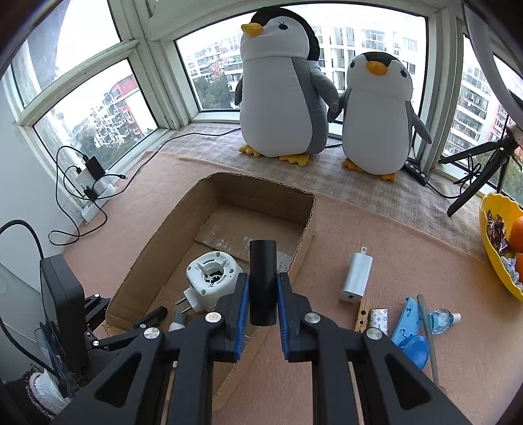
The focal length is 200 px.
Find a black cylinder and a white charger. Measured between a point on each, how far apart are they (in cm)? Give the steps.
Black cylinder: pixel (262, 281), depth ~ 11.1 cm
White charger: pixel (356, 278), depth ~ 18.7 cm
Offset in the image plane ~ 9.9 cm
Depth offset = 18.7 - 11.1 = 7.6 cm
Total distance = sqrt(offset in the image plane**2 + depth offset**2) = sqrt(9.9**2 + 7.6**2) = 12.5 cm
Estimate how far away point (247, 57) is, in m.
0.250
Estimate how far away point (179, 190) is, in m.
0.379
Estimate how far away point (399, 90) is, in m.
0.182
